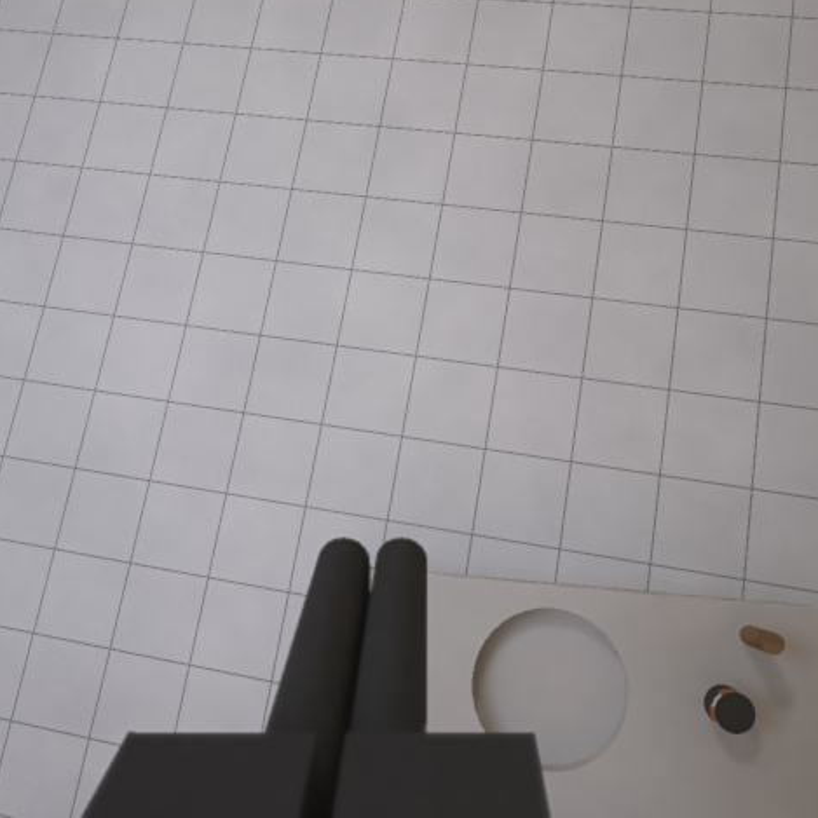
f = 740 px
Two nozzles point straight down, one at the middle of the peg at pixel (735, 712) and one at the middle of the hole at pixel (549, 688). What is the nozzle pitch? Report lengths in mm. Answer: About 53 millimeters.
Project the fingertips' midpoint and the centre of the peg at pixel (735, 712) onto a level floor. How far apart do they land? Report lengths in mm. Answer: About 96 millimeters.
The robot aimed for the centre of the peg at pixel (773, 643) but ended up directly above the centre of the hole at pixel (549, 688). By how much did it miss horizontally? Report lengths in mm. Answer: About 65 millimeters.
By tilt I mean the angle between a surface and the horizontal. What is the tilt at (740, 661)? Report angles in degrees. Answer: About 0°.
